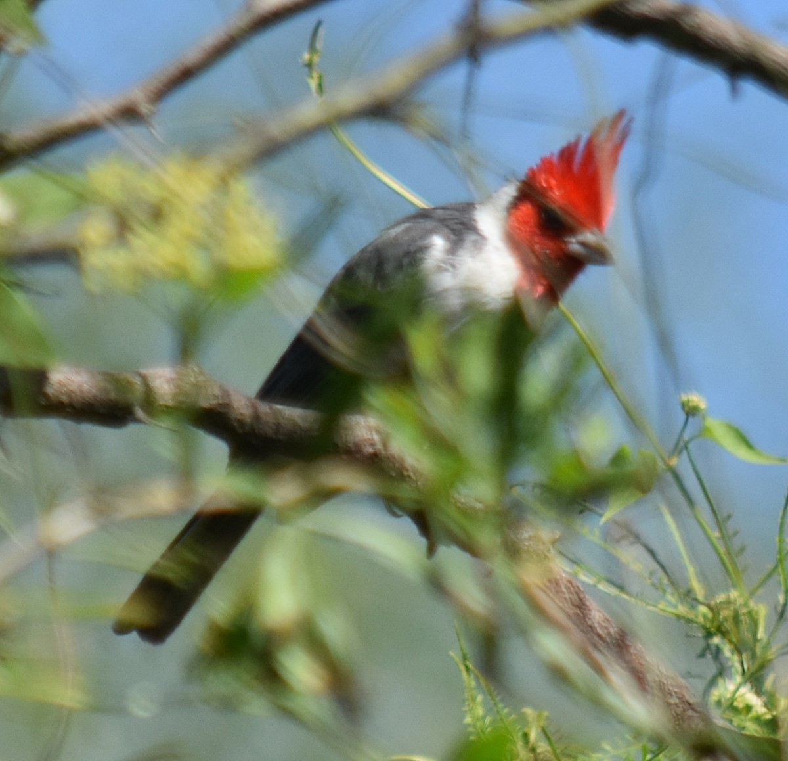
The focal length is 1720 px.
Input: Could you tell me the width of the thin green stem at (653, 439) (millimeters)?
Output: 2 millimeters
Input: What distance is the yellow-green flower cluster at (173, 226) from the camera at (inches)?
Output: 15 inches
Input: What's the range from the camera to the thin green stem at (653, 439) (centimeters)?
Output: 45 centimeters
